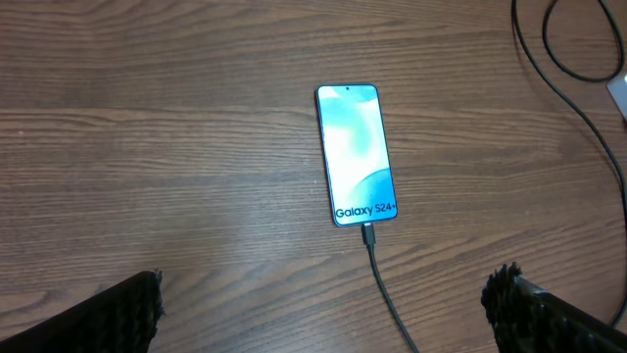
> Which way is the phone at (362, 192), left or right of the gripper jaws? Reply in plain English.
In this image, the phone at (362, 192) sits on the gripper's right.
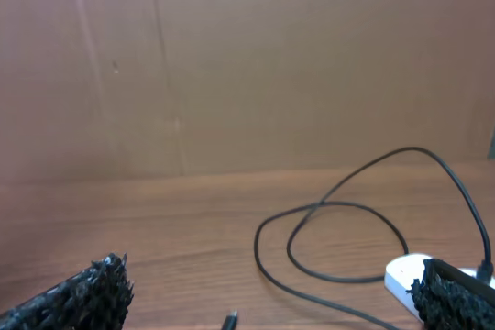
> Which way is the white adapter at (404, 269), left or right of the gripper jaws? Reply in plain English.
In this image, the white adapter at (404, 269) sits on the gripper's right.
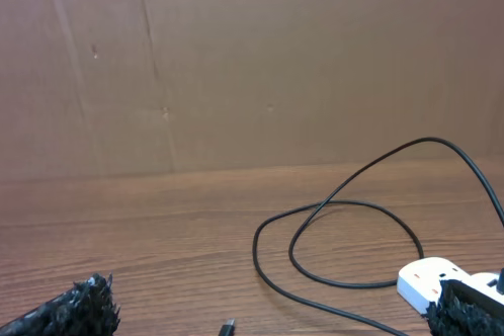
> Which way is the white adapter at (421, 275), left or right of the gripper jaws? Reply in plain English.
In this image, the white adapter at (421, 275) sits on the gripper's right.
